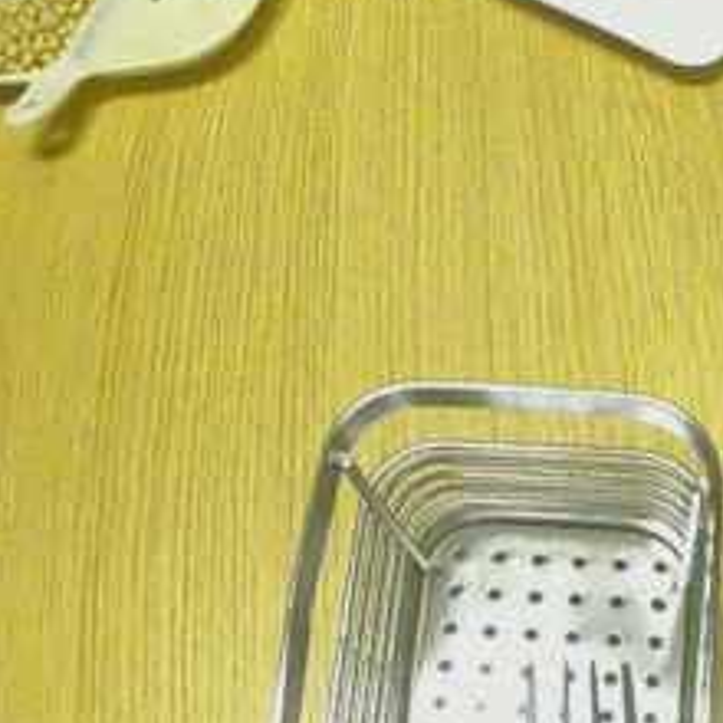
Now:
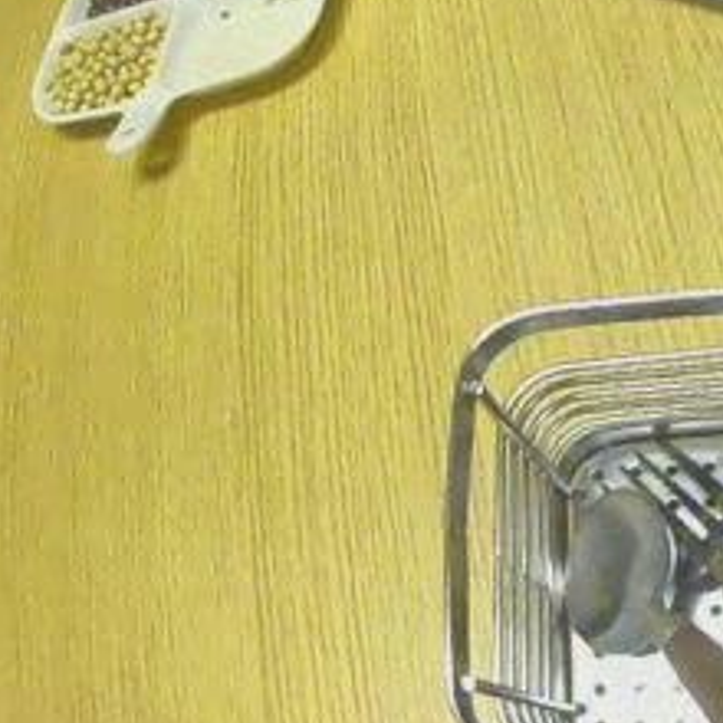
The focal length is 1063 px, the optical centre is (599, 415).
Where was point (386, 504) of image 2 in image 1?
[227, 545]
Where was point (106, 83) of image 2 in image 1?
[20, 49]
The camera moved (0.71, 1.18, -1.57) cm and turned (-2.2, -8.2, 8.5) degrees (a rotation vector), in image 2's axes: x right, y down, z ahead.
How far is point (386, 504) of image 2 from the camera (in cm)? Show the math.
Same point in image 1: (227, 545)
Lens distortion: too large to triangulate
Depth ≈ 30.7 cm
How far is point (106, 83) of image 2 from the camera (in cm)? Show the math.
Same point in image 1: (20, 49)
Lens distortion: too large to triangulate
Depth ≈ 40.5 cm
